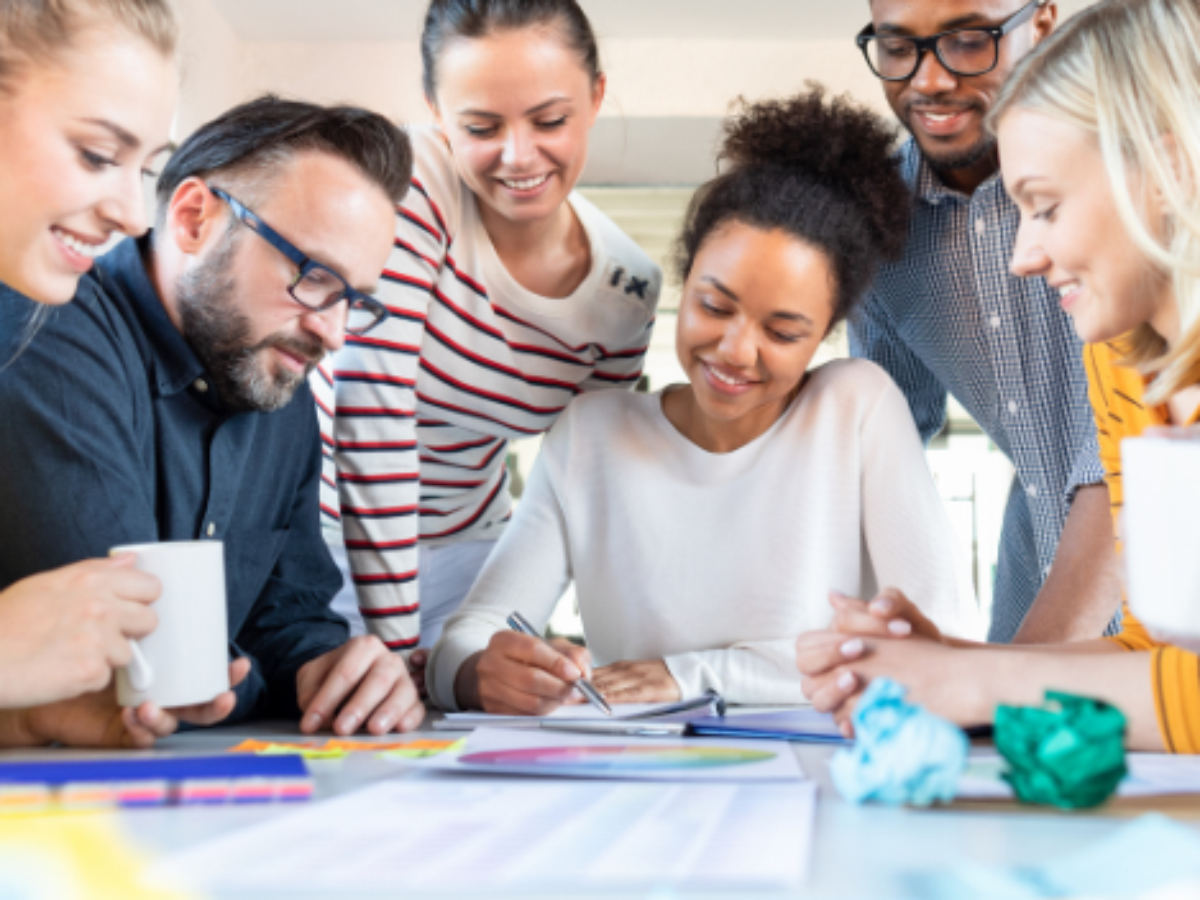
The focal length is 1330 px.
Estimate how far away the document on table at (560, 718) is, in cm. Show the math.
Edges: (434, 721), (712, 718)
Actual size ~ 27.1 cm
Size in the image = sqrt((712 - 434)**2 + (721 - 718)**2) = 278 px
Depth = focal length * actual size / size in the image = 1330 * 27.1 / 278 = 129.7 cm
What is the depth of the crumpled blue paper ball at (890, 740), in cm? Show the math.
Edges: (831, 759), (966, 759)
Actual size ~ 7.3 cm
Size in the image = 966 - 831 = 135 px
Depth = focal length * actual size / size in the image = 1330 * 7.3 / 135 = 71.9 cm
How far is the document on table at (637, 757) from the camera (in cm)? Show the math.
Edges: (433, 757), (805, 772)
Actual size ~ 24.7 cm
Size in the image = sqrt((805 - 433)**2 + (772 - 757)**2) = 372 px
Depth = focal length * actual size / size in the image = 1330 * 24.7 / 372 = 88.3 cm
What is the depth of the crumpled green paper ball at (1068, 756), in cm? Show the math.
Edges: (995, 744), (1124, 744)
Actual size ~ 6.8 cm
Size in the image = 1124 - 995 = 129 px
Depth = focal length * actual size / size in the image = 1330 * 6.8 / 129 = 70.1 cm
